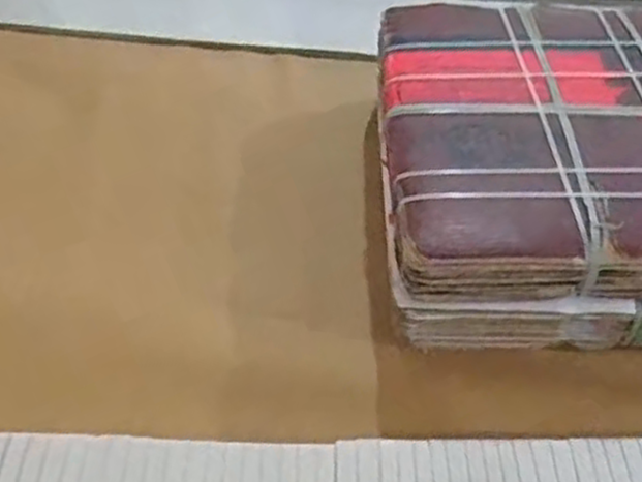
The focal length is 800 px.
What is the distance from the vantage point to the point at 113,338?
0.846 m

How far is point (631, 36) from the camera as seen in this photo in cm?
96.9

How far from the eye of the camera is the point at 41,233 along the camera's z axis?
2.869 feet

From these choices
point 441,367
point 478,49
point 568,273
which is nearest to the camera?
point 568,273

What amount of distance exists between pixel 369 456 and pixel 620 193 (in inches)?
13.79

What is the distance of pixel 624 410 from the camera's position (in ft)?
2.712

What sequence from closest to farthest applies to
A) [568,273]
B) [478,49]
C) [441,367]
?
[568,273], [441,367], [478,49]

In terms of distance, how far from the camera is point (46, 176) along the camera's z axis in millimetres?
912

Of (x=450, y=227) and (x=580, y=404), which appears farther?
(x=580, y=404)

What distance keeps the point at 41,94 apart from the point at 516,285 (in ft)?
2.322

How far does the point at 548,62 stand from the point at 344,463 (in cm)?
52.4

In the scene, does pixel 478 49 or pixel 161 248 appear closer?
pixel 161 248

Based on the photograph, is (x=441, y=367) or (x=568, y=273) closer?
(x=568, y=273)

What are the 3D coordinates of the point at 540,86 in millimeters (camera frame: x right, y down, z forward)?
(250, -175, 891)

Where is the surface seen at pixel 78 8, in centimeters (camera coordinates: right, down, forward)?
(-37.6, -36.5, 130.8)

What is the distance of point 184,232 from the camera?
2.893 feet

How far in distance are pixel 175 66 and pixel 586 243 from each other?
0.665 m

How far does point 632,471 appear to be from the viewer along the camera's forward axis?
0.717 metres

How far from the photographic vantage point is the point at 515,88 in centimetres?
88.6

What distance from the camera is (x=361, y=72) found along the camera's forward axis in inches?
47.19

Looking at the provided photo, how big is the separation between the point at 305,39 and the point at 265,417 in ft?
2.253

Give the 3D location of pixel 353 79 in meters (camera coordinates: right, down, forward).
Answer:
(0.052, -0.240, 1.194)

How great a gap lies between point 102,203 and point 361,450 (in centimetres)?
38.6
